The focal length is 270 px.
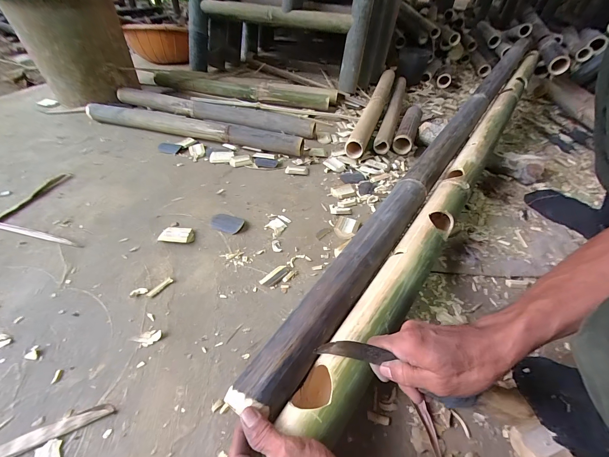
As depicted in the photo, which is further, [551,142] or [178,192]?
[551,142]

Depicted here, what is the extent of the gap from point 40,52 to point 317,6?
3.032ft

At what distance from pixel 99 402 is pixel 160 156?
574mm

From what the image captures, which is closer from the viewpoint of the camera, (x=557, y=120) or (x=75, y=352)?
(x=75, y=352)

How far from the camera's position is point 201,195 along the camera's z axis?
637mm

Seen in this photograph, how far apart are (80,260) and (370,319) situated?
20.34 inches

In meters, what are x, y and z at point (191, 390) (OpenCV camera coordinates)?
(-0.154, 0.220, 0.371)

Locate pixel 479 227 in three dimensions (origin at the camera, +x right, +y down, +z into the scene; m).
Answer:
(0.390, -0.002, 0.610)

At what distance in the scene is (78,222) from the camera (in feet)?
1.826

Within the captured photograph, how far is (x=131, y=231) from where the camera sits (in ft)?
1.805

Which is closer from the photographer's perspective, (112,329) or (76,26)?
(112,329)

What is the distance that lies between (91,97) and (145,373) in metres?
0.902

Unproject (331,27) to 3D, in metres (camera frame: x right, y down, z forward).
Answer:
(0.101, -0.749, 1.016)

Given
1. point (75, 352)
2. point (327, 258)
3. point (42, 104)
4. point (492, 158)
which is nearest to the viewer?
point (75, 352)

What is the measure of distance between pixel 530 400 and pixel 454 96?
1.145 meters

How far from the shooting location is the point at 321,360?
0.353 metres

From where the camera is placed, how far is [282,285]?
1.605 feet

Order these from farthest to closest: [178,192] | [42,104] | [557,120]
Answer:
[557,120] > [42,104] > [178,192]

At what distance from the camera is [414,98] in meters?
1.113

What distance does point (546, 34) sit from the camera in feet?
4.191

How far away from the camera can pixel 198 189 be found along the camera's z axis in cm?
65.2

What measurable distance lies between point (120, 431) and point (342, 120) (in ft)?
3.009

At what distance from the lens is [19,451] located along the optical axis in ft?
1.022
